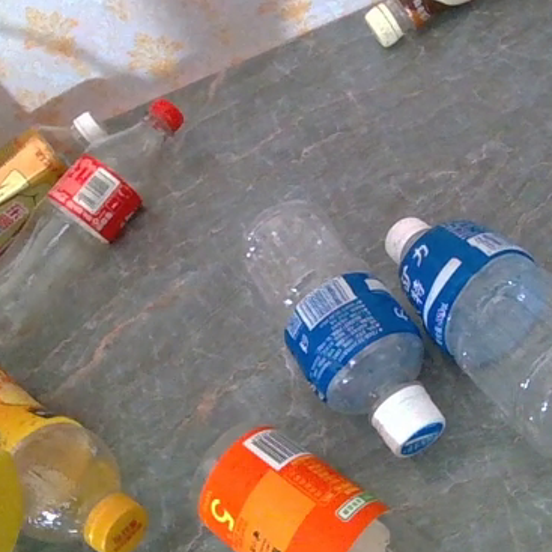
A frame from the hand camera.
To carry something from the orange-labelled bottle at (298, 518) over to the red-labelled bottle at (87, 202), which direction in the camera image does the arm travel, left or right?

left

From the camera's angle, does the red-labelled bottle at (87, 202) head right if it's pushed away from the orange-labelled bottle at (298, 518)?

no

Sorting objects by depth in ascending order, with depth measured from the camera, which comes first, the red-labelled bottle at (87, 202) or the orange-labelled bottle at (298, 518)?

the orange-labelled bottle

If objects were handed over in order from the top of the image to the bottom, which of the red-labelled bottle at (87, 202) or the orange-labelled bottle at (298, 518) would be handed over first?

the red-labelled bottle

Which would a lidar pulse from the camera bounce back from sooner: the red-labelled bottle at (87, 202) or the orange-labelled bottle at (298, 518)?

the orange-labelled bottle

